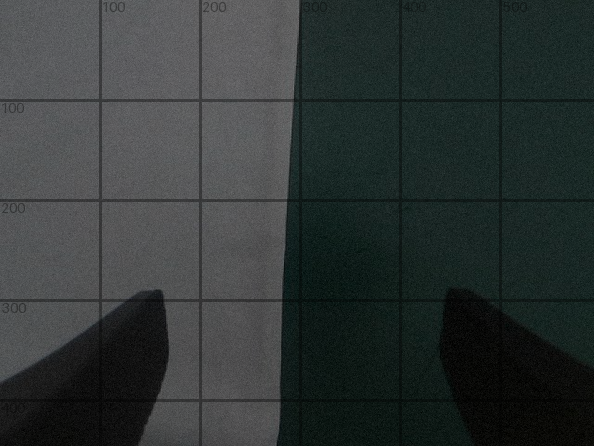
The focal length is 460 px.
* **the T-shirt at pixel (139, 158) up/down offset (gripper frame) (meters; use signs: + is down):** -0.009
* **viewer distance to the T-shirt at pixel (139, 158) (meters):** 0.240
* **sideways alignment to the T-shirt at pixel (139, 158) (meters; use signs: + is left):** 0.083
